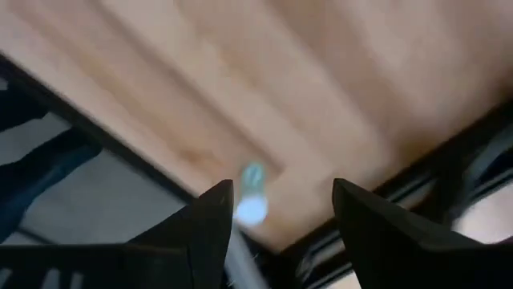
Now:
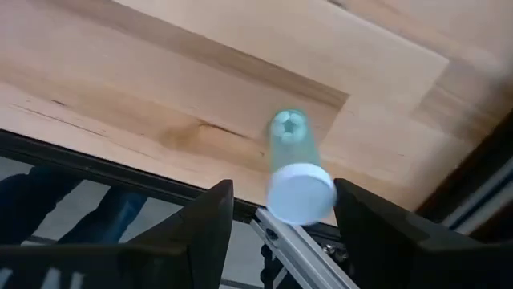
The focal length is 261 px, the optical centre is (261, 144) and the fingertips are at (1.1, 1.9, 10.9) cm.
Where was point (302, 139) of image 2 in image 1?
[256, 185]
